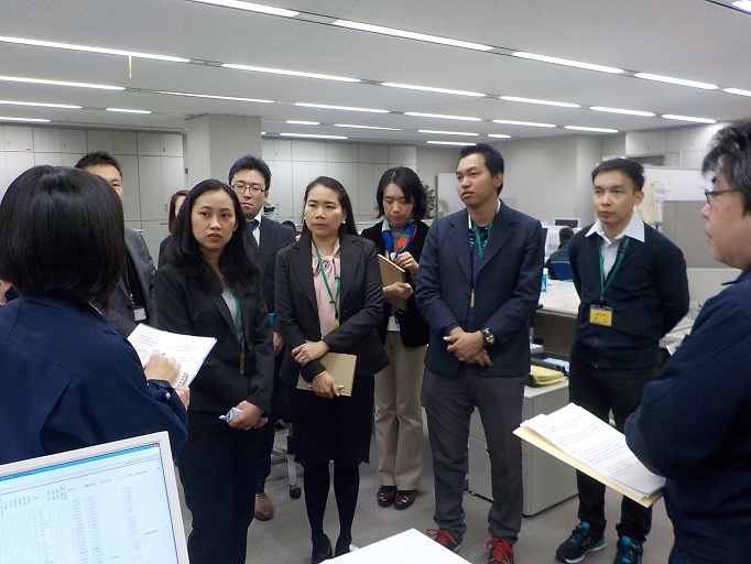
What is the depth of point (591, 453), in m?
1.422
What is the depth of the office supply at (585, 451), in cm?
143.7
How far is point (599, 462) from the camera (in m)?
1.422
